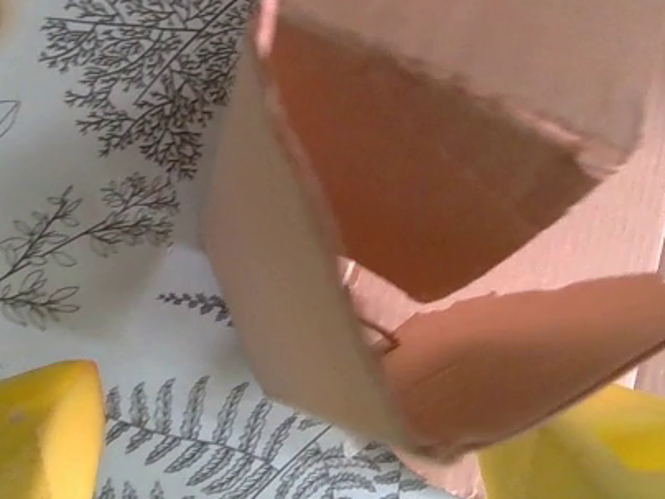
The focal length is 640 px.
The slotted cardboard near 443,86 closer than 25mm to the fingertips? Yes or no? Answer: no
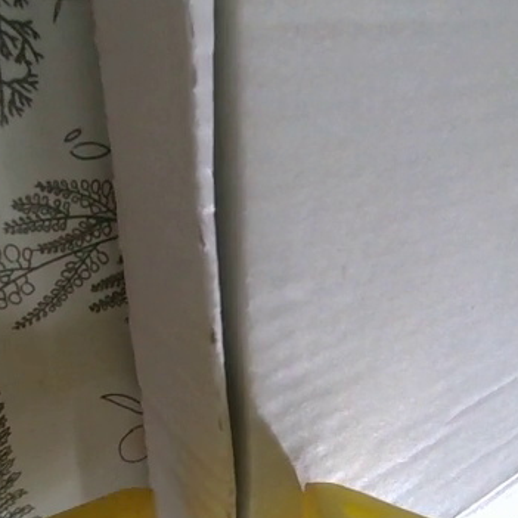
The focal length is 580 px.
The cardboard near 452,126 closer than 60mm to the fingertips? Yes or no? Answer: no
